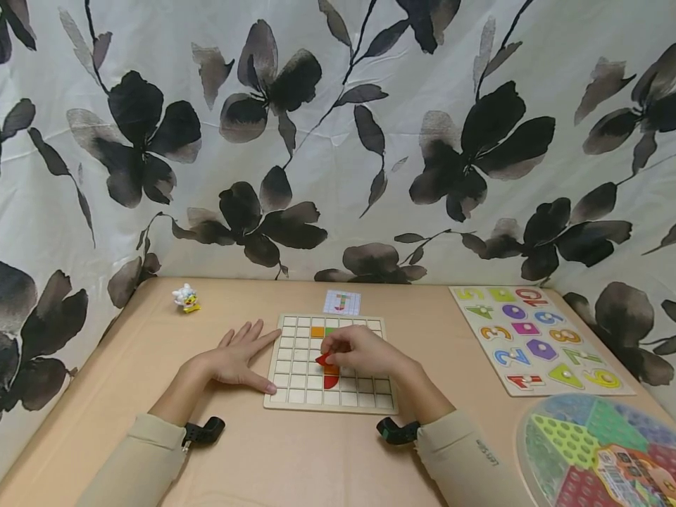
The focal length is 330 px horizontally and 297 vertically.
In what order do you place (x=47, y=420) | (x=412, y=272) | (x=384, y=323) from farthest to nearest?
(x=412, y=272) → (x=384, y=323) → (x=47, y=420)

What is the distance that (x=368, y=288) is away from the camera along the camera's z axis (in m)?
0.805

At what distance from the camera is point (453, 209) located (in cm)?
65.8

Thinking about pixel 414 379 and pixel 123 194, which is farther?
pixel 123 194

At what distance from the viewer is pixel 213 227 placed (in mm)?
666

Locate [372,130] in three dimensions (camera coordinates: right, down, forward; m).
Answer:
(0.055, -0.221, 0.537)

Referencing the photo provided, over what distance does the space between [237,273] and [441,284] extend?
19.45 inches

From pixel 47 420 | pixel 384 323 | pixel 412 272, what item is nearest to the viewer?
pixel 47 420

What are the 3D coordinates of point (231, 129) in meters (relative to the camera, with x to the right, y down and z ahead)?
(-0.171, -0.222, 0.514)

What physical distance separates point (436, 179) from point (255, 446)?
1.838 ft

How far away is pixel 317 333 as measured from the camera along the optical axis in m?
0.659

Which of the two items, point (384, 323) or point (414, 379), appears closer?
point (414, 379)

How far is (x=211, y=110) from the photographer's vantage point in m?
0.530

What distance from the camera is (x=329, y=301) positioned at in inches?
29.29

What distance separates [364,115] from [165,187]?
41.0 centimetres

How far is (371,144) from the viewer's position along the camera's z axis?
55.1 cm

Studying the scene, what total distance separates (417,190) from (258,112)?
0.314 metres

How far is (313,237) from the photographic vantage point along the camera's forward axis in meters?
0.686

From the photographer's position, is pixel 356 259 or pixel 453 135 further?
pixel 356 259

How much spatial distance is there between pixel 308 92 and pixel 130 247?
448 mm

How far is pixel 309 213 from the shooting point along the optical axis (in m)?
0.638

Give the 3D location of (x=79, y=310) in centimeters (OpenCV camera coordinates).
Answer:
(-40.2, 9.9, 47.9)

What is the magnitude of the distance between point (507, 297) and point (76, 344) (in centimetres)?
86.8
